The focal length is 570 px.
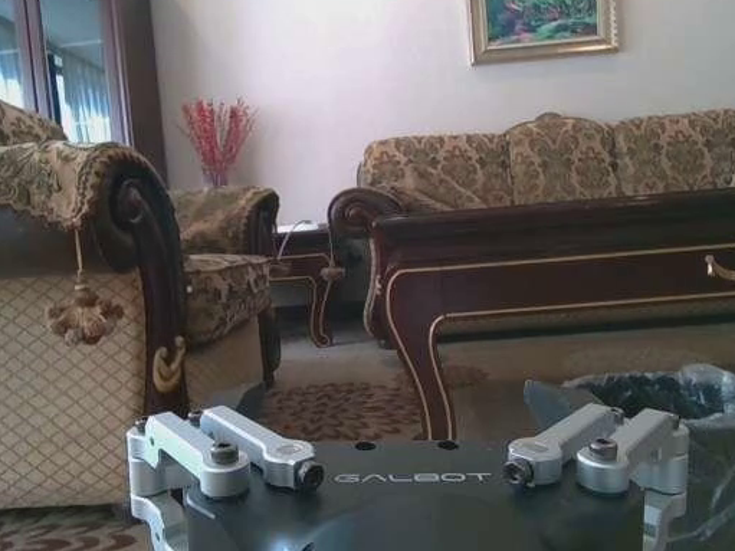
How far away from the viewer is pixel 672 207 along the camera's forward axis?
1009 mm

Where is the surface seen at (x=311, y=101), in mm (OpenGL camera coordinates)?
(-311, 961, -3097)

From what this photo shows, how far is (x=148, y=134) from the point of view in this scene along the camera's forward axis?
295.2 cm

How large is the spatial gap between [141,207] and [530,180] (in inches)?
86.75

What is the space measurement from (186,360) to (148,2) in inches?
105.40

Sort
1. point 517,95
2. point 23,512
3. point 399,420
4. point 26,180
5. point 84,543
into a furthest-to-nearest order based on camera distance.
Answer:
point 517,95 > point 399,420 > point 23,512 > point 84,543 > point 26,180

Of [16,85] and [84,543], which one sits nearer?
[84,543]

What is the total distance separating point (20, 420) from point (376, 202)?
5.038 feet

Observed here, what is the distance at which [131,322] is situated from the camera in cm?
96.3

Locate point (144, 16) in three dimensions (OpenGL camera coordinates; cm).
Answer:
(-120.2, 139.5, -298.8)

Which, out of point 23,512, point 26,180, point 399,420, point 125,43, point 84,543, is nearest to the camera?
point 26,180

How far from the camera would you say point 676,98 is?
2.997 m

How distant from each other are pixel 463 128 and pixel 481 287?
7.198 ft

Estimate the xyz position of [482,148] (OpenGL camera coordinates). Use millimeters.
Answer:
(570, 630, -2802)

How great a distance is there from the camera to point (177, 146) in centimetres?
315.1

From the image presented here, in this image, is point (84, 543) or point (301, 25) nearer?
point (84, 543)

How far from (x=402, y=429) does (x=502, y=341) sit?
983 millimetres

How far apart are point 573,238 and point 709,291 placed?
27.3cm

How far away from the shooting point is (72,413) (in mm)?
942

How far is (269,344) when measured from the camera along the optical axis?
1.794m

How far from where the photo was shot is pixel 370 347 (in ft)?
7.596

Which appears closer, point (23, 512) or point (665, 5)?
point (23, 512)

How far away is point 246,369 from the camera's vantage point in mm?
1556
